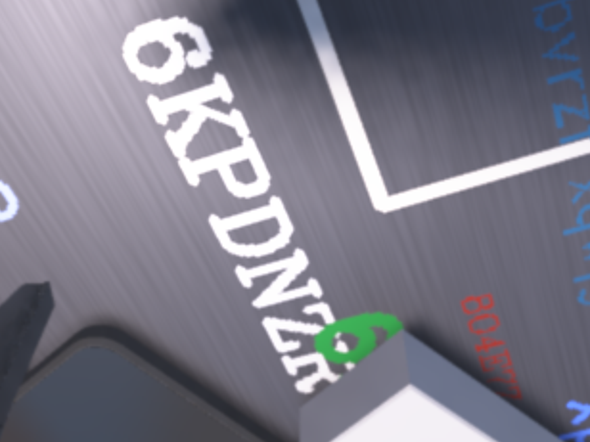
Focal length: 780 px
What is the distance between the camera and the point at (158, 291), in millimetres?
216 mm
What distance separates the point at (27, 69) from the point at (577, 439), in millimetres?
197 mm
The point at (416, 351) is how far from the camera, in millimetres?
219 mm
Would the point at (345, 180) be farther from the viewpoint than the point at (577, 439)?
no
Say whether the point at (585, 259) is located less than 100 mm from the camera that shot this.
no
I'm wondering how far the point at (416, 351) is from the point at (167, 98). Give it in millimetres.
99 mm
what is distance of the point at (27, 69) to the camera
Give it in millimetres.
178 mm
